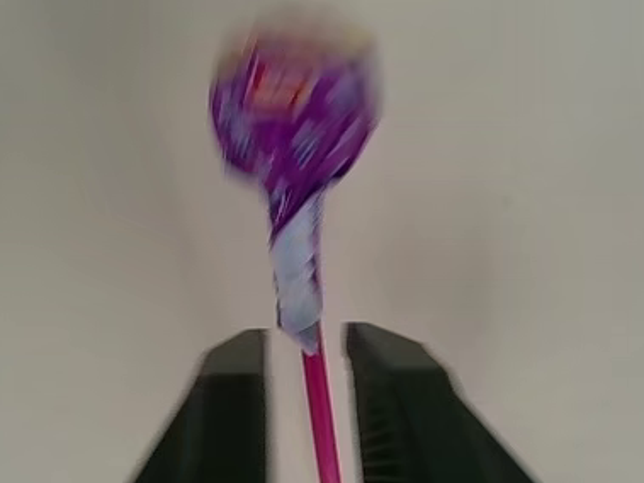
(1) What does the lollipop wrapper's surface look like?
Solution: It looks shiny and crinkled, with a reddish-orange patch near the top.
(2) Range to the purple lollipop at 294,118, in inches? Round it. Tell me briefly.
Solution: Its depth is about 4in.
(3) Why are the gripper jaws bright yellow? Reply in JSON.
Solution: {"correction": "The gripper jaws are not bright yellow; they are dark, nearly black."}
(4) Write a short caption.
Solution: Wrapped lollipop between dark gripper jaws
